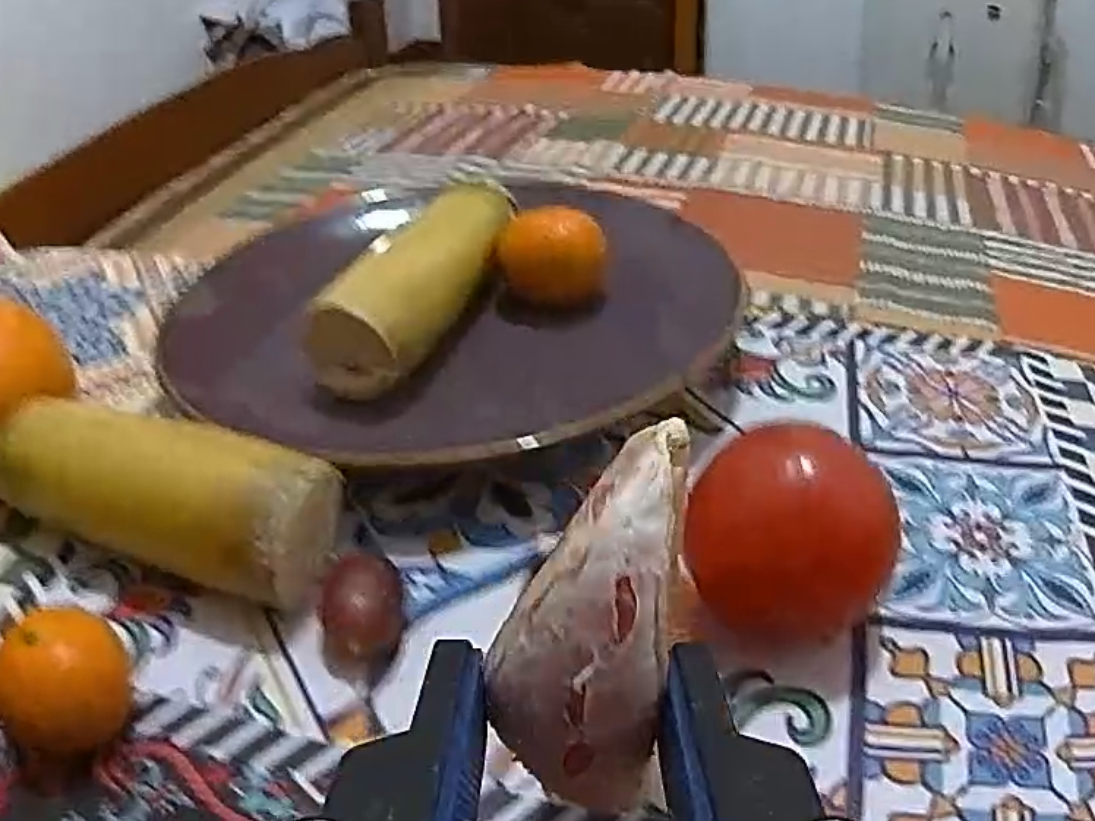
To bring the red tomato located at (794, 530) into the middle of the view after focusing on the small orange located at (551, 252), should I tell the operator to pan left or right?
Right.
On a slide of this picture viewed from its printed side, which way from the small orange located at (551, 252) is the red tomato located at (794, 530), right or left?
Right.
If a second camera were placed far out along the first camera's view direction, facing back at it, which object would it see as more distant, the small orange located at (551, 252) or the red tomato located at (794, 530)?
The red tomato.
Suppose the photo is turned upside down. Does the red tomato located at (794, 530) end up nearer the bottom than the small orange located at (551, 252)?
No.
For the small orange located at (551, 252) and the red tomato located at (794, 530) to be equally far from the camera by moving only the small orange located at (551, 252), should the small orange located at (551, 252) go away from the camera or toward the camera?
Toward the camera.
